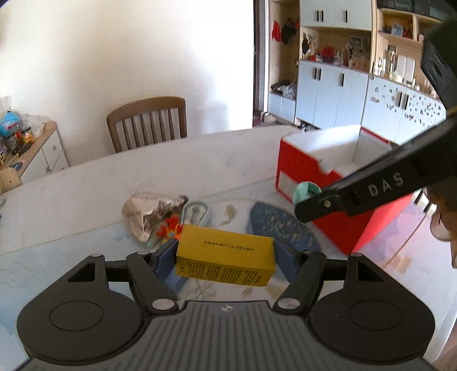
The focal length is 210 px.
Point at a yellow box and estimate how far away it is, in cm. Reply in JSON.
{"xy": [225, 258], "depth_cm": 13.6}
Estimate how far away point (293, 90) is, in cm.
255.1
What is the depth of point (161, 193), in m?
0.414
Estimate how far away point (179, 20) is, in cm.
89.8
